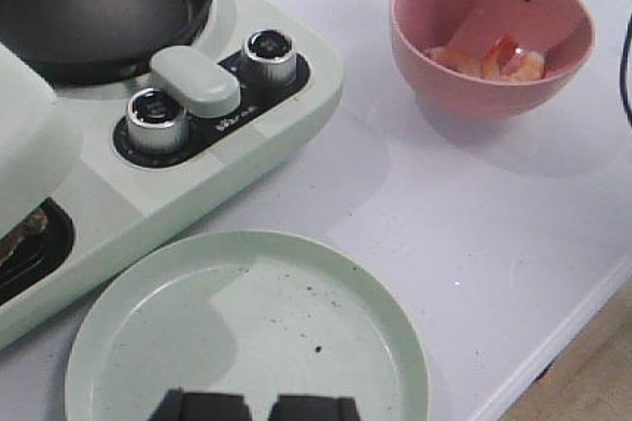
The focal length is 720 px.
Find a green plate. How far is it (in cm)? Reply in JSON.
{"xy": [258, 315], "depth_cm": 40.5}
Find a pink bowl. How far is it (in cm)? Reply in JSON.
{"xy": [458, 5], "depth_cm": 53.0}
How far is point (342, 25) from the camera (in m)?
0.56
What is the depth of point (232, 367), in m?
0.39
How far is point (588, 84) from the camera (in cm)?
53.5
